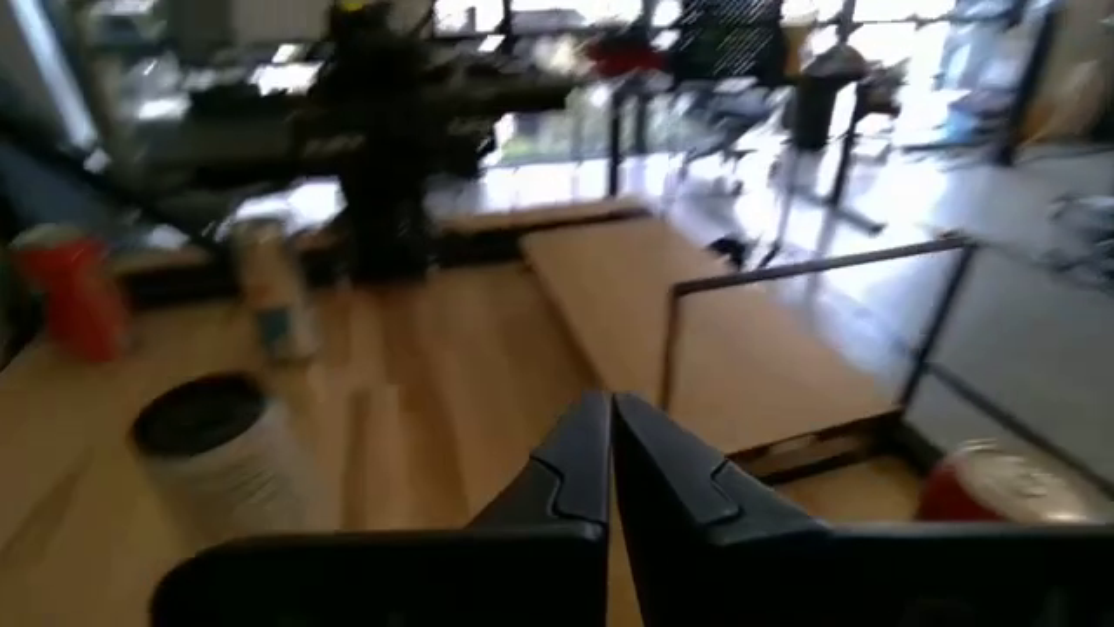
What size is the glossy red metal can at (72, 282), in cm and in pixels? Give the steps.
Physical size ≈ 13.1 cm
Edges: (44, 224), (110, 359)
Size in pixels = sqrt((110 - 44)^2 + (359 - 224)^2) = 150 px
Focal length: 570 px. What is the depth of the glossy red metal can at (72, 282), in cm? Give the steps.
Distance from the camera = focal length * physical size / size in pixels = 570 * 13.1 / 150 = 49.8 cm
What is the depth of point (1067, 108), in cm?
399.6
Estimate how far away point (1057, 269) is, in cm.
261.3
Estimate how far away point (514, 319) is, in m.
0.609
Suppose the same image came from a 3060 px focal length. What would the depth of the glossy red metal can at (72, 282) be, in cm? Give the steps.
Distance from the camera = focal length * physical size / size in pixels = 3060 * 13.1 / 150 = 267.2 cm
